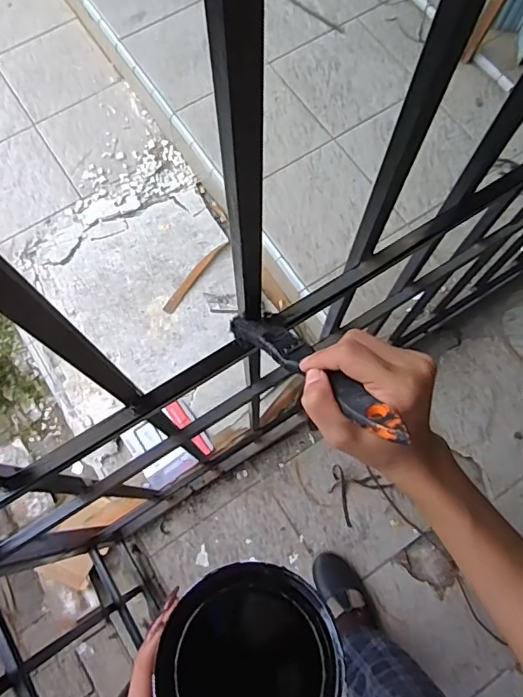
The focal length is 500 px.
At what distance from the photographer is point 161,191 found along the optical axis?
1335 millimetres

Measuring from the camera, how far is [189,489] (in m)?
1.119

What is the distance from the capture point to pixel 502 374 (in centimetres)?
108.7

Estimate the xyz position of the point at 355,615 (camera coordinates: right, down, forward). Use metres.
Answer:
(0.188, 0.532, 1.018)

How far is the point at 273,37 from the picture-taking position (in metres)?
1.312

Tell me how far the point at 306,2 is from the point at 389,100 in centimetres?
38.7

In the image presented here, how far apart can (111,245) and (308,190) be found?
516 mm

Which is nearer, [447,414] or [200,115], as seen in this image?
[447,414]

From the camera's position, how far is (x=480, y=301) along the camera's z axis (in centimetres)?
110.3

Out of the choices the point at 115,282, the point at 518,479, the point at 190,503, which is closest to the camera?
the point at 518,479

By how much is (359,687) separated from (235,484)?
1.456 feet

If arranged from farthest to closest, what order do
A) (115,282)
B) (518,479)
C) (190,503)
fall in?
1. (115,282)
2. (190,503)
3. (518,479)

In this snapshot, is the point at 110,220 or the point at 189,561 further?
the point at 110,220

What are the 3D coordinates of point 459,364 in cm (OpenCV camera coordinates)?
(42.5, 3.3, 109.1)

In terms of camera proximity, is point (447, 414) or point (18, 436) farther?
point (18, 436)

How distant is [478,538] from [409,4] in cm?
147.0

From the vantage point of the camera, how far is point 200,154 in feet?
4.097

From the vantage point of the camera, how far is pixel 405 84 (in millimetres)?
1262

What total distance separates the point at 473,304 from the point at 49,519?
0.923 meters

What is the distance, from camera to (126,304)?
4.044 feet

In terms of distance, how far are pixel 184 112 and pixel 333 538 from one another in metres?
1.080

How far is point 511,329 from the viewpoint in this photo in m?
1.111

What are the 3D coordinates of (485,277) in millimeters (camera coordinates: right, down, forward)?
(465, -148, 1050)
